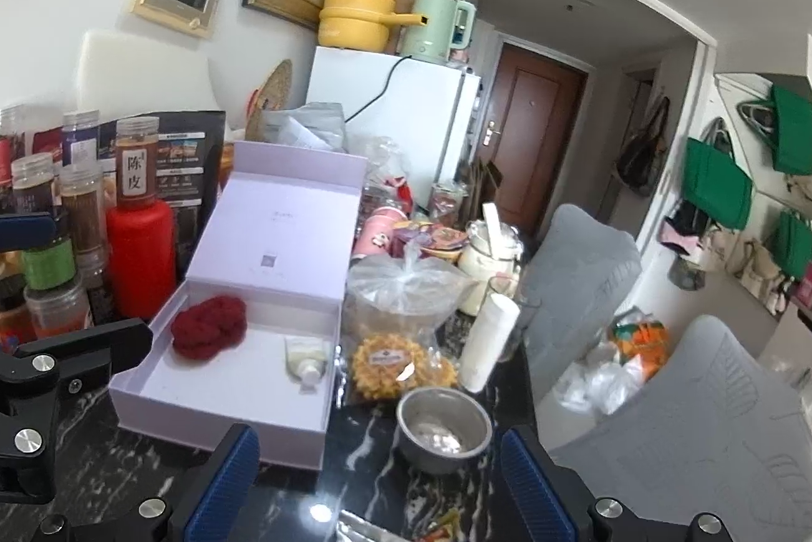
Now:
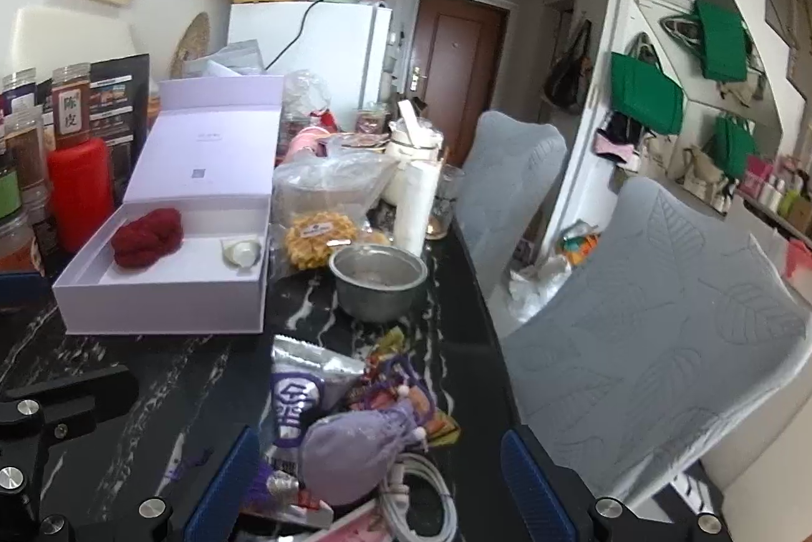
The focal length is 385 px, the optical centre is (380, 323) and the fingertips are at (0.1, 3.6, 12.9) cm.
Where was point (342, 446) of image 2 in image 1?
out of view
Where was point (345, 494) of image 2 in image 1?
out of view
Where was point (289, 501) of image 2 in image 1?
out of view
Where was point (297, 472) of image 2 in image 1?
out of view
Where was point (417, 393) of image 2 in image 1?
out of view
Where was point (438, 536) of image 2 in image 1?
out of view
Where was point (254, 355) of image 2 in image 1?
[312, 495]
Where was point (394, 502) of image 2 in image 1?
out of view
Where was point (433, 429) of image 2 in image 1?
out of view
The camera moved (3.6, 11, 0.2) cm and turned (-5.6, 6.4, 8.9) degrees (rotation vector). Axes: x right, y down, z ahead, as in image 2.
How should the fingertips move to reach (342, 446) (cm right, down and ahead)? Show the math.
In image 1: out of view, so can't triangulate
Estimated depth ≈ 19.9 cm
Right of the camera ≈ -2.0 cm
Down from the camera ≈ 6.6 cm
From the fingertips = (right, down, depth) − fingertips = (-2.0, 6.6, 19.9) − (0.1, 3.6, 12.9) = (-2.1, 3.0, 7.0) cm
Would closing now pinch that exact spot? no
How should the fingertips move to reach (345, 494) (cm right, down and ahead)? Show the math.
In image 1: out of view, so can't triangulate
Estimated depth ≈ 21.0 cm
Right of the camera ≈ -2.1 cm
Down from the camera ≈ 10.0 cm
From the fingertips = (right, down, depth) − fingertips = (-2.1, 10.0, 21.0) − (0.1, 3.6, 12.9) = (-2.2, 6.4, 8.1) cm
Would closing now pinch that exact spot? no
